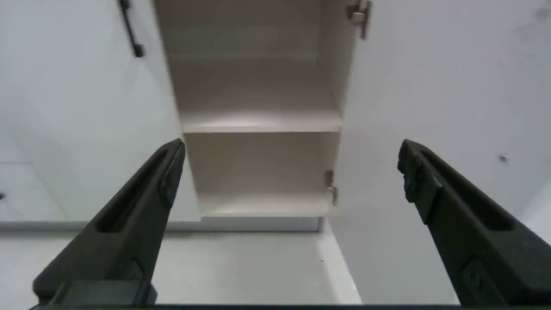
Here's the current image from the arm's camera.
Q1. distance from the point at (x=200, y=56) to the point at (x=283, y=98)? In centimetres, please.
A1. Straight line: 38.1 cm.

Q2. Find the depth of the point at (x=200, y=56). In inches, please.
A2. It's about 36.5 in away.

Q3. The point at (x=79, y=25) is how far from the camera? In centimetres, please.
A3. The camera is 49.5 cm from the point at (x=79, y=25).

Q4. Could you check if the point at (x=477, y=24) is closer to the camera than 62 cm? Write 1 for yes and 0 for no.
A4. 1

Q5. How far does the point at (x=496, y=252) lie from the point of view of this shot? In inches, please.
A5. The camera is 2.7 in from the point at (x=496, y=252).

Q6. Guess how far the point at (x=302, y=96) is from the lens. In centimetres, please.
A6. Close to 73.2 cm.

